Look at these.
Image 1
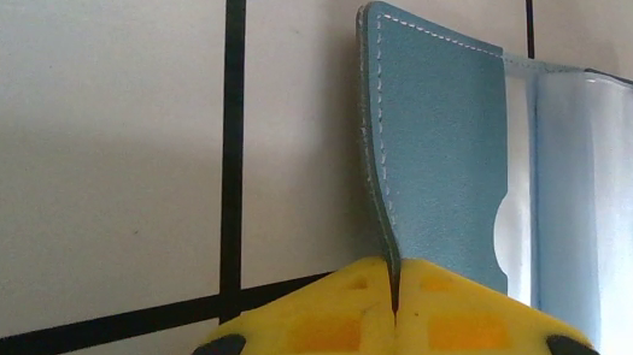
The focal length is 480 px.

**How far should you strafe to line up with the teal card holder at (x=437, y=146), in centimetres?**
1.1 centimetres to the right

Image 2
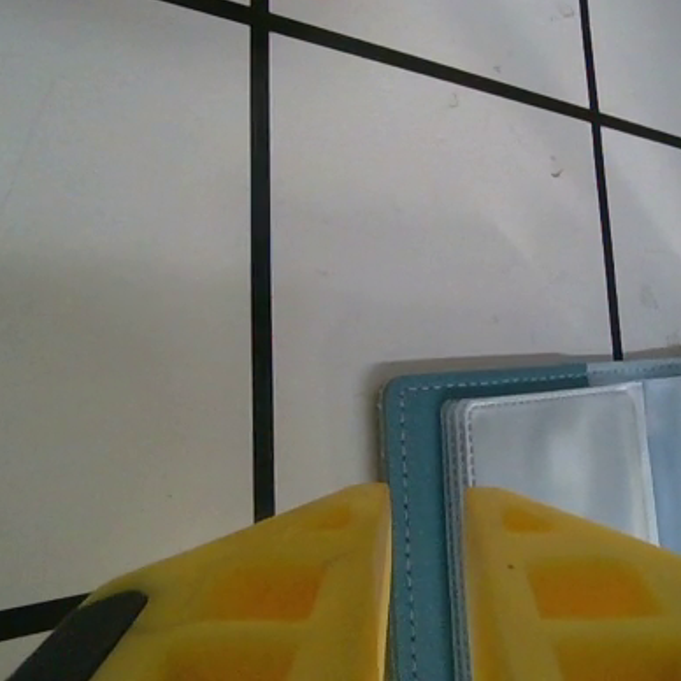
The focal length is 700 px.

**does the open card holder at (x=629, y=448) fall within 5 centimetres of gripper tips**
No

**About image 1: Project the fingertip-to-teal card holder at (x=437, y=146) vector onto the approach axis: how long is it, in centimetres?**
About 2.4 centimetres

